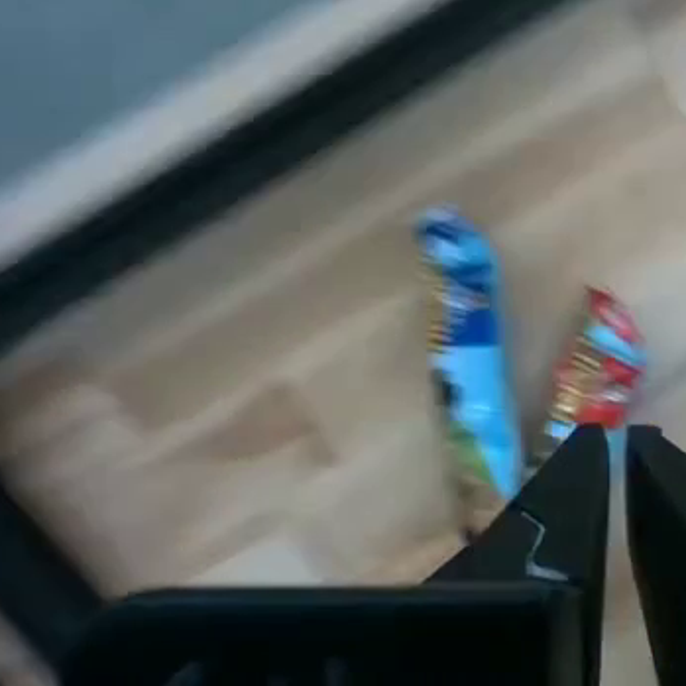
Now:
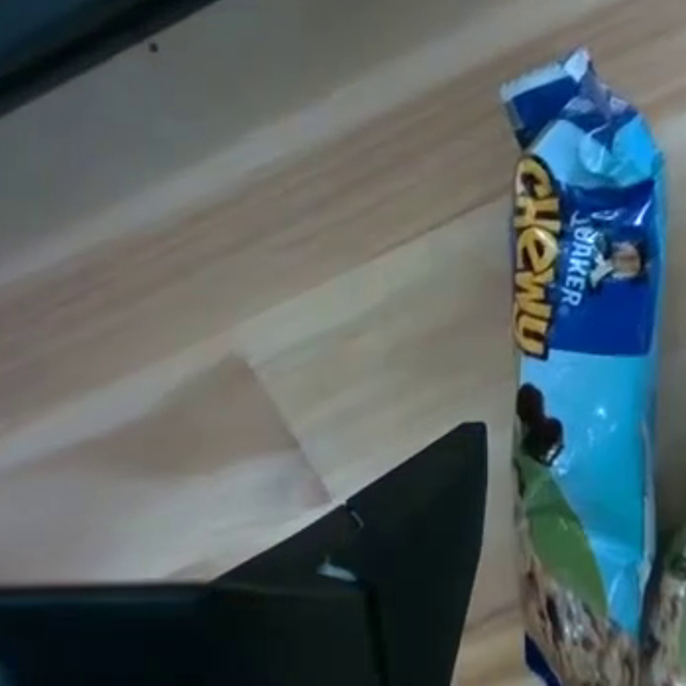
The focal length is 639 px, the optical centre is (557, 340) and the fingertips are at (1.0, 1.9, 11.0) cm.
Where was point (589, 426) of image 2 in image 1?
[473, 385]
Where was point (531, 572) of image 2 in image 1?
[454, 474]
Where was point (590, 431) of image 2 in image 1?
[474, 388]
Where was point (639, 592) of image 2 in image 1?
[509, 472]
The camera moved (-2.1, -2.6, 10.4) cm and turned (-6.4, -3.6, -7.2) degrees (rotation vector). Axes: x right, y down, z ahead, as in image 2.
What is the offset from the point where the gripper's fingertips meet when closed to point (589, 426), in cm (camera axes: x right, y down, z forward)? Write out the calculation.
In image 1: (473, 385)
Lens distortion: small
Without the rotation = (473, 385) rotated by (6.4, 3.6, 7.2) degrees = (513, 305)
Shift in y = 305 - 426 = -121 px
Pixels from centre = 305 - 340 = -35 px
Depth = (focal length · move down - pixels from centre · move ahead) / shift = (639 · (-2.6) - (-35) · 10.4) / (-121) = (-1661.4 - (-364)) / (-121) = -1297.4 / (-121) = 10.7 cm
Right of the camera = (x - centre x) · depth / focal length = (589 - 557) · 10.7 / 639 = 0.5 cm
Down from the camera = (y - centre y) · depth / focal length = (426 - 340) · 10.7 / 639 = 1.4 cm
Offset = (right, down, depth) - fingertips = (0.5, 1.4, 10.7) - (1.0, 1.9, 11.0) = (-0.5, -0.5, -0.3) cm
Would the fingertips close on that exact spot? yes
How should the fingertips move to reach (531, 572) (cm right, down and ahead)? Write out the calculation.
In image 1: (454, 474)
Lens distortion: small
Without the rotation = (454, 474) rotated by (6.4, 3.6, 7.2) degrees = (485, 389)
Shift in y = 389 - 572 = -183 px
Pixels from centre = 389 - 340 = 49 px
Depth = (focal length · move down - pixels from centre · move ahead) / shift = (639 · (-2.6) - 49 · 10.4) / (-183) = (-1661.4 - 509.6) / (-183) = -2171 / (-183) = 11.9 cm
Right of the camera = (x - centre x) · depth / focal length = (531 - 557) · 11.9 / 639 = -0.5 cm
Down from the camera = (y - centre y) · depth / focal length = (572 - 340) · 11.9 / 639 = 4.3 cm
Offset = (right, down, depth) - fingertips = (-0.5, 4.3, 11.9) - (1.0, 1.9, 11.0) = (-1.5, 2.4, 0.9) cm
Would the fingertips close on that exact spot? no
